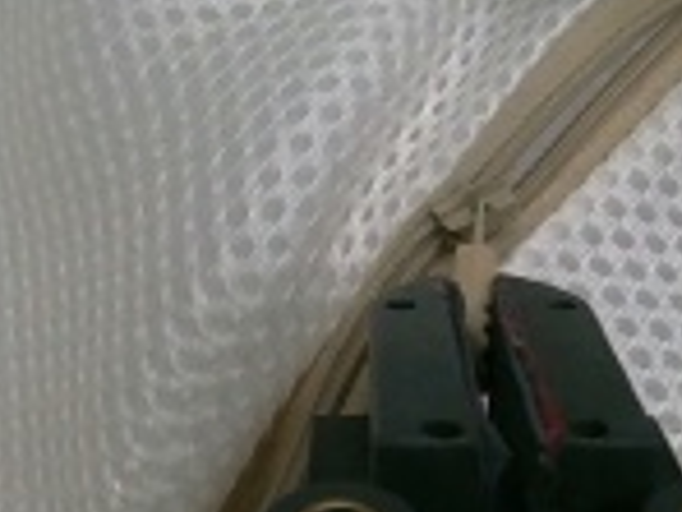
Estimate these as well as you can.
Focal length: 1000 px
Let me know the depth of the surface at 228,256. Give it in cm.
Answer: Maybe 13.2 centimetres.
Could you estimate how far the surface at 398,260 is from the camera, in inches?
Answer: I'd estimate 5.2 inches.
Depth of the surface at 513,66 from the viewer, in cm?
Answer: 14.5 centimetres.
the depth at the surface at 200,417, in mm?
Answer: The camera is 117 millimetres from the surface at 200,417.
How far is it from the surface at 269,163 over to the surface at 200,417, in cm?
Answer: Straight line: 4.0 centimetres.
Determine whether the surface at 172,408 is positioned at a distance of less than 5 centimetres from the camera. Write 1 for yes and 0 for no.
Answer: 0
